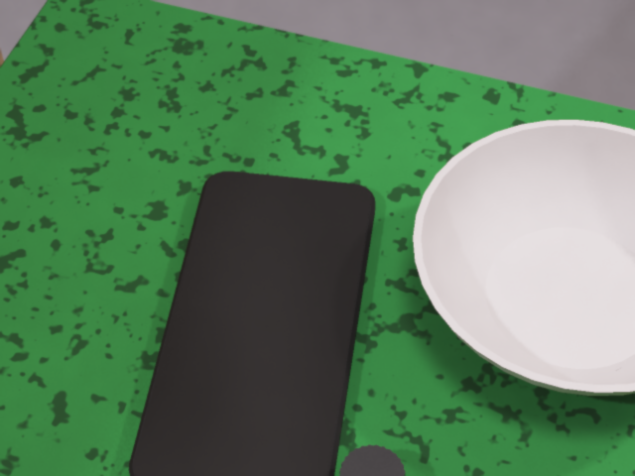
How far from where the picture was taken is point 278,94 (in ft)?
1.925

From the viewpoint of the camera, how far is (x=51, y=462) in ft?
1.545

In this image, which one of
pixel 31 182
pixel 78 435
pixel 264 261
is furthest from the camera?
pixel 31 182

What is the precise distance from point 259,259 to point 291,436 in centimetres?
8.3

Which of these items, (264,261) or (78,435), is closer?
(78,435)

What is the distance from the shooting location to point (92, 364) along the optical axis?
497mm

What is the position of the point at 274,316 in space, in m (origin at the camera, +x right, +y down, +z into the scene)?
(-0.017, 0.031, 0.500)

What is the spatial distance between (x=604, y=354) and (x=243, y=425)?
14.2 cm

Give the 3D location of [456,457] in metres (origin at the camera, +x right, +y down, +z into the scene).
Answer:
(0.052, 0.081, 0.470)

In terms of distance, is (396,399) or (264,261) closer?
(396,399)

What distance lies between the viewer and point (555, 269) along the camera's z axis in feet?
1.697

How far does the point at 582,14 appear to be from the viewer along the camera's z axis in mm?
1822

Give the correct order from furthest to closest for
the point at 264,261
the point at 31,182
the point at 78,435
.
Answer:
the point at 31,182 > the point at 264,261 > the point at 78,435

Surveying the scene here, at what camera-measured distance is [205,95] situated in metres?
0.587

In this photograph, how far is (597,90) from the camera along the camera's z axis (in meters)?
1.727

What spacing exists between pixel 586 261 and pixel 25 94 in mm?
267

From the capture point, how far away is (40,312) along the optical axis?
0.513m

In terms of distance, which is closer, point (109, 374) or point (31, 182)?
point (109, 374)

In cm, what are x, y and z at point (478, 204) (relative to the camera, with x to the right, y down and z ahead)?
(6.6, -1.4, 52.1)

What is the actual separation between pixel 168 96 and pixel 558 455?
0.245 m

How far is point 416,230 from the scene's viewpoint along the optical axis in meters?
0.489

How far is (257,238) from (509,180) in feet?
0.351

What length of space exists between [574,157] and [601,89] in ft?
4.081
